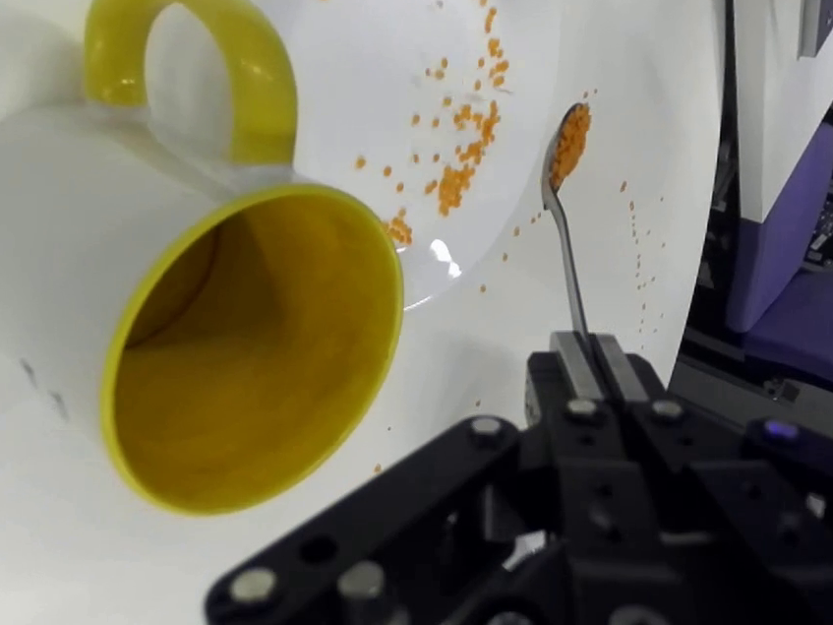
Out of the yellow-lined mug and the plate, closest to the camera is the yellow-lined mug.
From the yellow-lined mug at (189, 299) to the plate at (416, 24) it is 14 centimeters.
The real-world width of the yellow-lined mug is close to 7 centimeters.
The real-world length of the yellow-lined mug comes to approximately 12 centimeters.
